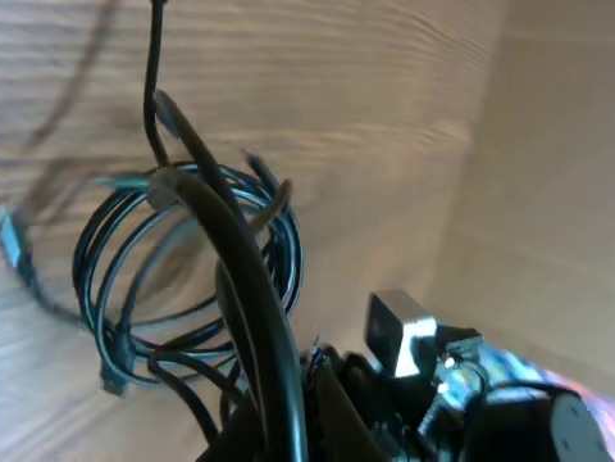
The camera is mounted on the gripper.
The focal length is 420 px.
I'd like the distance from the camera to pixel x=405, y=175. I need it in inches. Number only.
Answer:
23.4
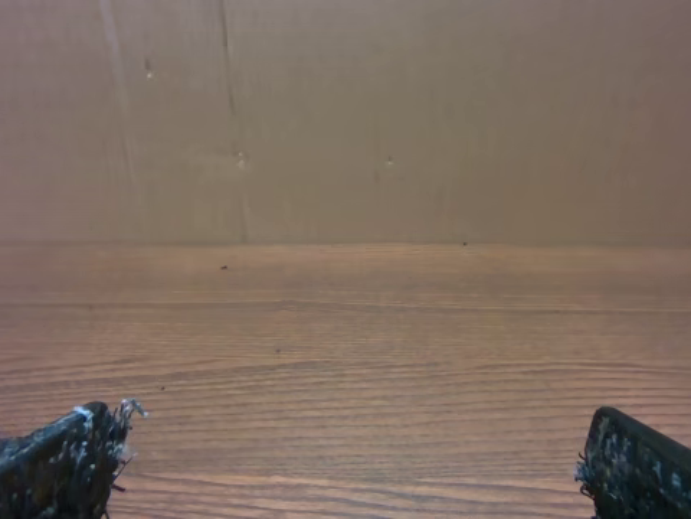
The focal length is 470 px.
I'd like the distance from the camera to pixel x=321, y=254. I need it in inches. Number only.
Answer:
24.0
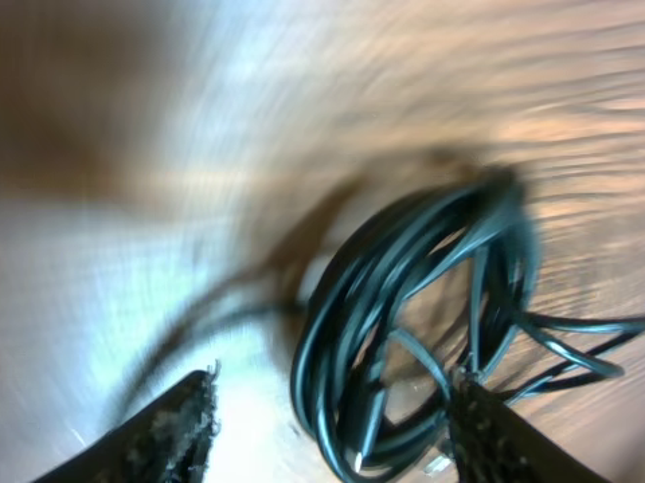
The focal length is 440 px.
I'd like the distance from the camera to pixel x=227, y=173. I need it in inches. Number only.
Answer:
4.3
